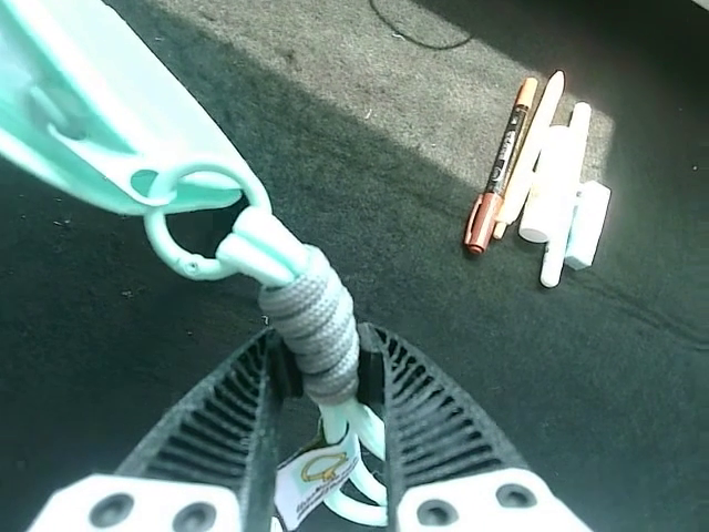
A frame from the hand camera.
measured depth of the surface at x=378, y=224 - 12.3 inches
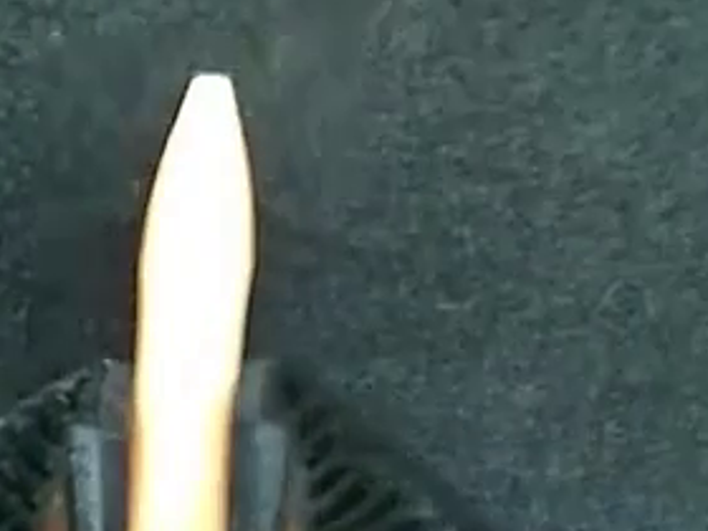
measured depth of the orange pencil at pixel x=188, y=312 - 5.1 inches
